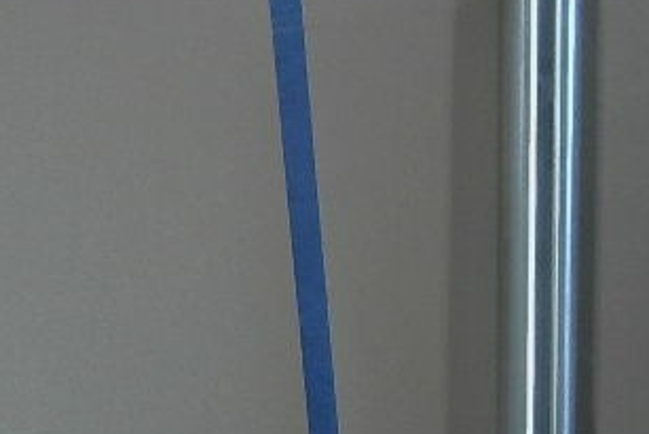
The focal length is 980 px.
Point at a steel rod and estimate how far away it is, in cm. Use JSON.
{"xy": [542, 267], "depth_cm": 30.7}
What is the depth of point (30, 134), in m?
0.304
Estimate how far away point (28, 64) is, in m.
0.301
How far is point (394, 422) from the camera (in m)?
0.328
